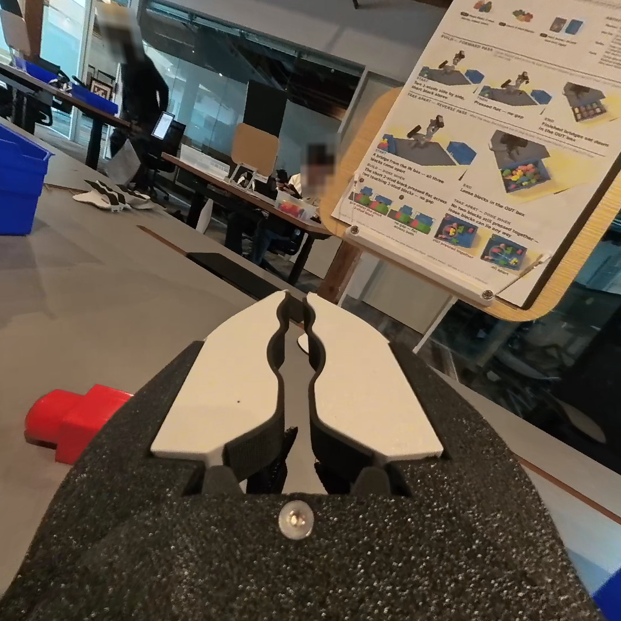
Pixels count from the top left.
which nearer the instruction board at (506, 127) vs the spot at (347, 14)	instruction board at (506, 127)
farthest of the spot at (14, 16) and the spot at (143, 395)	spot at (14, 16)
line length the spot at (458, 240) to the spot at (302, 472) (cm)	35.2
depth to the spot at (127, 80) (cm)	276.8
the spot at (302, 472) camera depth (cm)	22.0
range to the spot at (152, 419) (cm)	6.7
straight-line distance the instruction board at (506, 127) to the spot at (143, 395) (cm)	52.0
